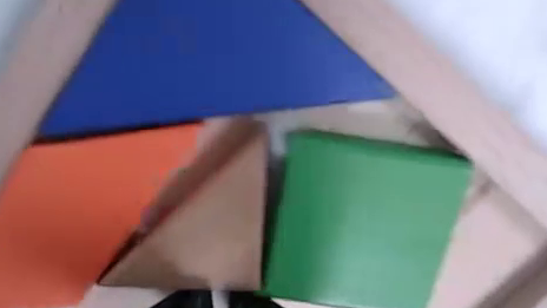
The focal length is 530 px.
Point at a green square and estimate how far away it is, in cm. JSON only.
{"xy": [364, 225], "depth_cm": 11.3}
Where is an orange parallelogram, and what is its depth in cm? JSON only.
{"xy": [59, 225], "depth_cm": 11.1}
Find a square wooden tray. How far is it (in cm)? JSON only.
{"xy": [518, 216], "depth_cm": 11.6}
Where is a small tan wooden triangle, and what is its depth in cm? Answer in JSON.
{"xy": [205, 237], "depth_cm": 11.6}
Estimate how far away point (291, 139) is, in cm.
10.7
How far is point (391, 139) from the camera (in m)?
0.11
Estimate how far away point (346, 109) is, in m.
0.11
